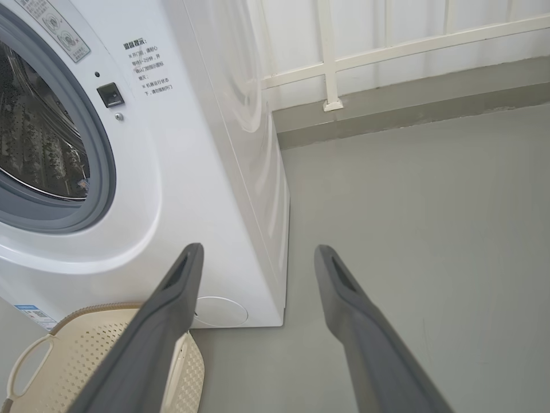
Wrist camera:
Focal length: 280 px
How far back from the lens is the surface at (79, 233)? 40.6 centimeters
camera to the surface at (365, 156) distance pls 91.1 centimeters
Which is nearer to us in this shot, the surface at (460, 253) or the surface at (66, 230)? The surface at (66, 230)
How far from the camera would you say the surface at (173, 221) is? 35.1 centimeters
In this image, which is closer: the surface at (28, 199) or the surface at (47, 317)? The surface at (28, 199)
